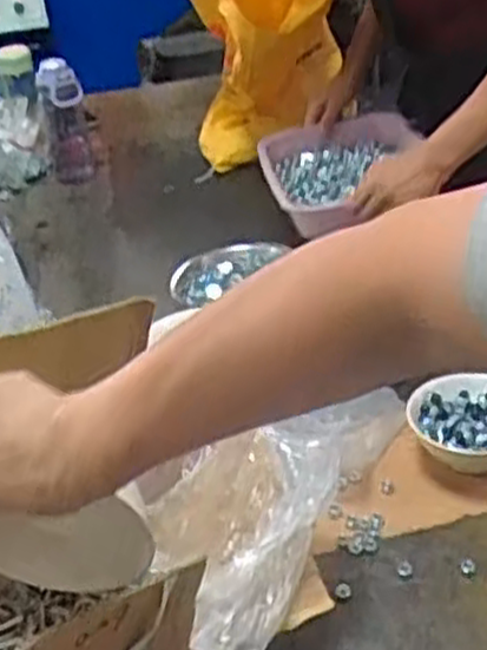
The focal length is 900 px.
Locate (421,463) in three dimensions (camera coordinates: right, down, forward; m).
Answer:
(0.171, 0.132, 0.856)

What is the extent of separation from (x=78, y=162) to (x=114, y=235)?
0.149m

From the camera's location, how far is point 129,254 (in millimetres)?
1329

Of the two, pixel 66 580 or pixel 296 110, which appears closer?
pixel 66 580

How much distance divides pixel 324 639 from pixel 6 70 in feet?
3.449

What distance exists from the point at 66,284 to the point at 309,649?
660mm

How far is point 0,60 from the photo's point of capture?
1417 mm

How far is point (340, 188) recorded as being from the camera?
1125 millimetres

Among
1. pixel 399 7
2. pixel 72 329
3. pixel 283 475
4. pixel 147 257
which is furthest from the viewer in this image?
pixel 147 257

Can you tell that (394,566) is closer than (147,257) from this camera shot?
Yes

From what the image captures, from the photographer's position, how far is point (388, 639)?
0.730m

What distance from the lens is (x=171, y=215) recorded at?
139.2 centimetres

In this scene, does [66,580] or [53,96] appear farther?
[53,96]

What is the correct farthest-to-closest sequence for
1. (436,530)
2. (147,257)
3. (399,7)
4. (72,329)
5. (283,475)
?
(147,257) → (399,7) → (436,530) → (283,475) → (72,329)

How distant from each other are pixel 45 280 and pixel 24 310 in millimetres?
317

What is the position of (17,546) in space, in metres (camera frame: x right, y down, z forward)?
(-0.150, 0.147, 0.604)

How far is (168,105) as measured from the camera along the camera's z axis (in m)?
1.623

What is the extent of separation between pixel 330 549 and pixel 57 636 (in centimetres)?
33.8

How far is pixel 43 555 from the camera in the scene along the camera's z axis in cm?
60.8

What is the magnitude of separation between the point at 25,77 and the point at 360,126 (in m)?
0.538

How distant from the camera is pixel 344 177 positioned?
3.702ft

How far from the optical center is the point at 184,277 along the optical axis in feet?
3.697

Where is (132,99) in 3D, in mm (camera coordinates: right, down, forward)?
(-184, -376, 1533)
